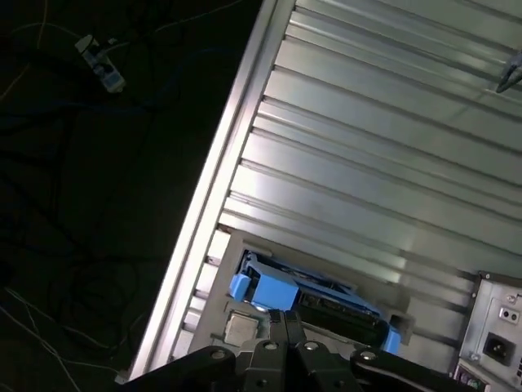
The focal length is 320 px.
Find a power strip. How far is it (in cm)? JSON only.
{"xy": [95, 56], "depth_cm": 116.8}
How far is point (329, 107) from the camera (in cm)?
38.1
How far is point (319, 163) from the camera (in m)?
0.377
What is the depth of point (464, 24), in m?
0.392
